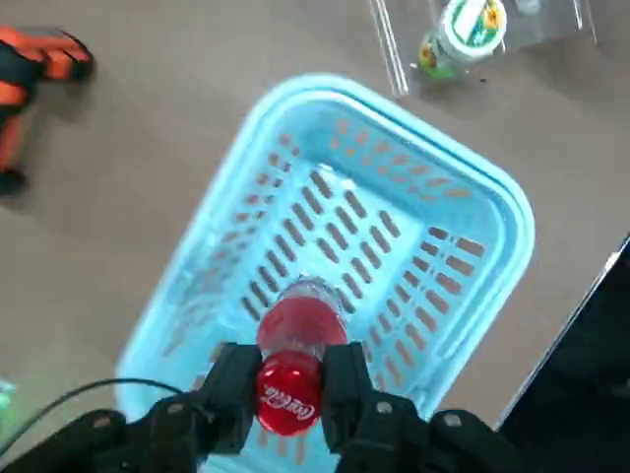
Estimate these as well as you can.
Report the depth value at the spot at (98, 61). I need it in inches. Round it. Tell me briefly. The camera depth at the spot at (98, 61) is 17 inches.
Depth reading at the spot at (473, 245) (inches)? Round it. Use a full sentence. The camera sees the spot at (473, 245) at a depth of 13 inches.
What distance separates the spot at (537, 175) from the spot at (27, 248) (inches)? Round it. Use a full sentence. The spot at (537, 175) and the spot at (27, 248) sit about 24 inches from each other.
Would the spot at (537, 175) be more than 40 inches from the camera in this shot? No
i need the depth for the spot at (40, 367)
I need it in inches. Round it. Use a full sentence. The camera sees the spot at (40, 367) at a depth of 19 inches.
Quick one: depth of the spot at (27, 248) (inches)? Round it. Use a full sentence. From where the picture was taken, the spot at (27, 248) is about 18 inches away.
